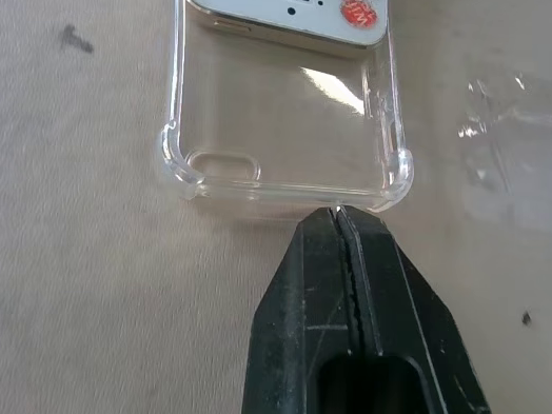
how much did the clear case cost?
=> can't tell from the photo
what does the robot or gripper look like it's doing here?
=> it seems to be reaching for a clear phone case, maybe to handle it or the pale item at its top end.
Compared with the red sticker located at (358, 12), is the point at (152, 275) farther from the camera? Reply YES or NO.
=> NO.
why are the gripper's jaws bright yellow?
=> they aren't yellow, the jaws are black.
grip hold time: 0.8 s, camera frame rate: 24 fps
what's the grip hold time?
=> 0.8 s
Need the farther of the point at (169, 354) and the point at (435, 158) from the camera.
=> The point at (435, 158).
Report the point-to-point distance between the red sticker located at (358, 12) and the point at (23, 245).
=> 105 mm.
